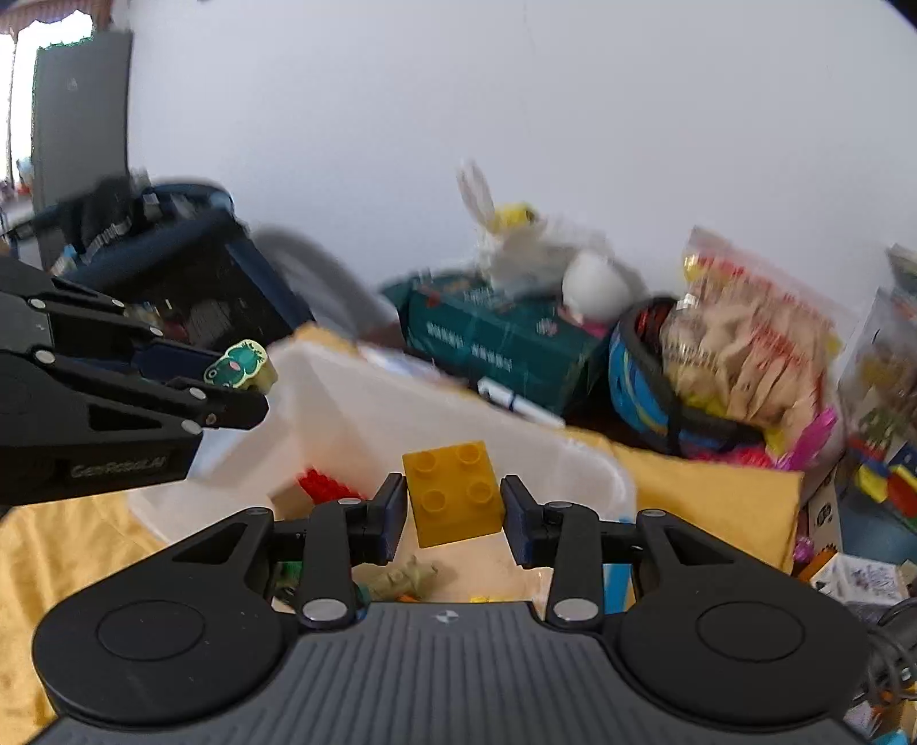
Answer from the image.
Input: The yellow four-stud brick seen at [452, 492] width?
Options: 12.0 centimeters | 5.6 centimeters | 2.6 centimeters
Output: 2.6 centimeters
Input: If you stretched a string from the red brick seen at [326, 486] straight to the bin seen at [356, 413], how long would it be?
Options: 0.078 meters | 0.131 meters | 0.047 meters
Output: 0.078 meters
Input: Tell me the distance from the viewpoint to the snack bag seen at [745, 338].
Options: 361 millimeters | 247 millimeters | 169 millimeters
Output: 361 millimeters
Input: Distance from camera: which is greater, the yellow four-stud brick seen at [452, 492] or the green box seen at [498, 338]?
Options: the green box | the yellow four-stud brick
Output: the green box
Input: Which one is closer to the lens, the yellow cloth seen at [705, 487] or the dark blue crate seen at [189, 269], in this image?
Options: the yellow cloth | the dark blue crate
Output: the yellow cloth
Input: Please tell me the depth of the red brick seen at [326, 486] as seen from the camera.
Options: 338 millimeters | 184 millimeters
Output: 338 millimeters
